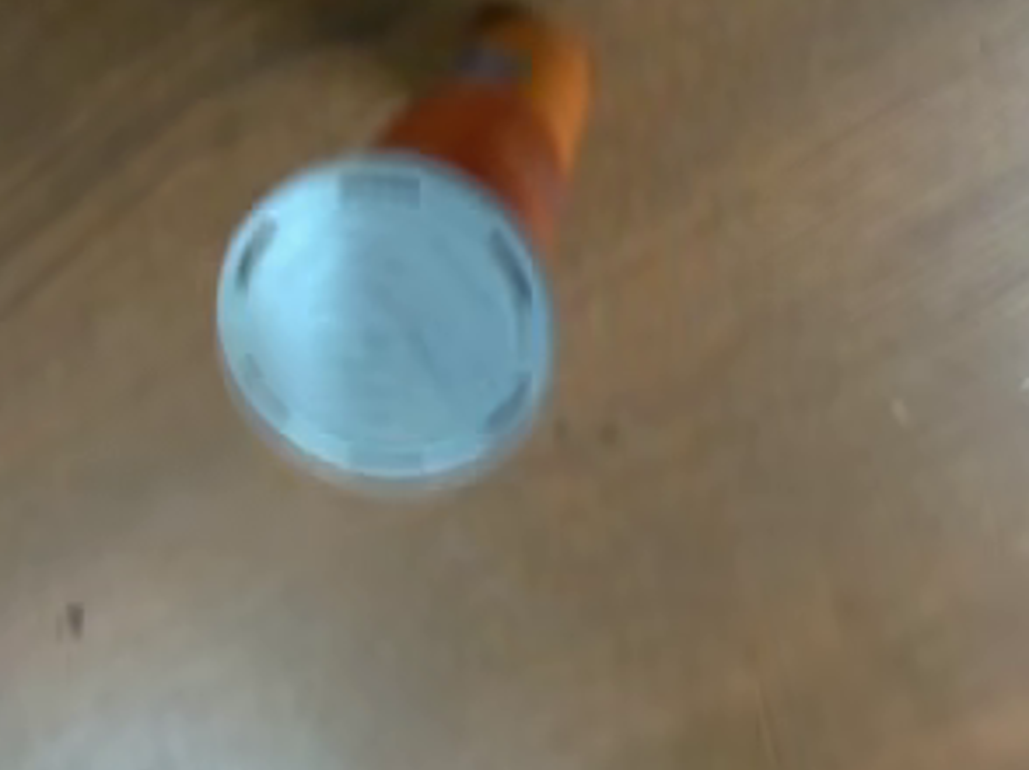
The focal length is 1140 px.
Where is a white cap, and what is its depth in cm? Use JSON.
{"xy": [386, 313], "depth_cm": 11.1}
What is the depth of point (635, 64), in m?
0.234
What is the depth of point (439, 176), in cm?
10.8
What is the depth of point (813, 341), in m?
0.252
